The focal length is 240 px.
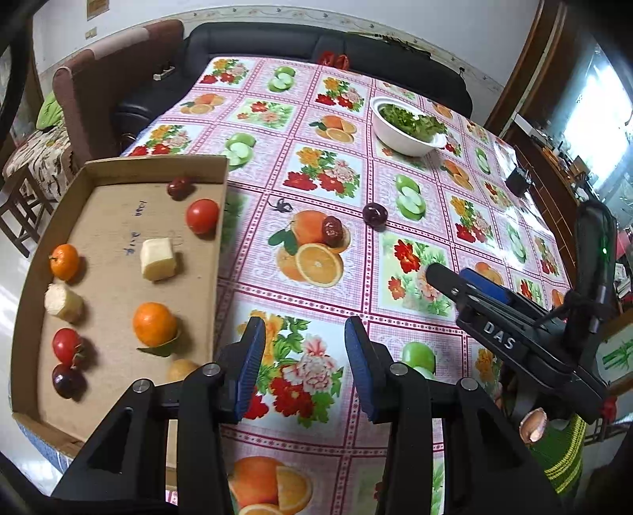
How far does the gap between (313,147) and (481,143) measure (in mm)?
478

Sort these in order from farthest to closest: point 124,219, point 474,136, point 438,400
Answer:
point 474,136
point 124,219
point 438,400

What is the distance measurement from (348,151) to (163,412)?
14.37 inches

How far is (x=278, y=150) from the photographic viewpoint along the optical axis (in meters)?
0.311

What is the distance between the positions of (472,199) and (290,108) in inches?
14.12

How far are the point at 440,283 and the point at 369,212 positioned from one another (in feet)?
0.404

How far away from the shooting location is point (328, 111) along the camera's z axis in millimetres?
389

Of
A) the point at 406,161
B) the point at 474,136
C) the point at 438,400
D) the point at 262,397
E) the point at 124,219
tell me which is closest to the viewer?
the point at 438,400

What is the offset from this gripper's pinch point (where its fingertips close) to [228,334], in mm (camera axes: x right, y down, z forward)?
(-61, 25, 52)

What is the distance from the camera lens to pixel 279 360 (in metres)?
0.180

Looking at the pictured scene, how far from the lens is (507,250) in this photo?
302 millimetres

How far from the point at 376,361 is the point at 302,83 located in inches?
19.64

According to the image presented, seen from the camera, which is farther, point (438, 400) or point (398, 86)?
point (398, 86)

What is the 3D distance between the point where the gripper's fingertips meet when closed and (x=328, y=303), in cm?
8.5

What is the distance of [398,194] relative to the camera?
0.308 m

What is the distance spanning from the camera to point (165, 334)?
144 mm

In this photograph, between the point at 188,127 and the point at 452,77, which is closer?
the point at 188,127

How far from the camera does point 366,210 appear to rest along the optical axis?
260 mm

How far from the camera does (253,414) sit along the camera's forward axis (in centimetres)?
15.3

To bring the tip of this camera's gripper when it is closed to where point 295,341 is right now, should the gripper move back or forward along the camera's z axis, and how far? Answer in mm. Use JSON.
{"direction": "forward", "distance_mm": 60}

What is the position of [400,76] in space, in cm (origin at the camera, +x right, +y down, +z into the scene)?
(55.8, -105.8, 103.4)

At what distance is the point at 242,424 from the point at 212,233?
0.565 feet

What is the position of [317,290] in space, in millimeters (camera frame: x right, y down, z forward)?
(12, 27, 218)

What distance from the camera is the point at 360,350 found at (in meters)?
0.093

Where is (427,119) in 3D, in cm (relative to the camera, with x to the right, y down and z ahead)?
(20.6, -23.3, 32.0)

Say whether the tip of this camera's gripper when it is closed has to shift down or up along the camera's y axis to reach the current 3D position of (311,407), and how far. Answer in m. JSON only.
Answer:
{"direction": "down", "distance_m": 0.078}

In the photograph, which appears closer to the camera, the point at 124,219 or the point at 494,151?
the point at 124,219
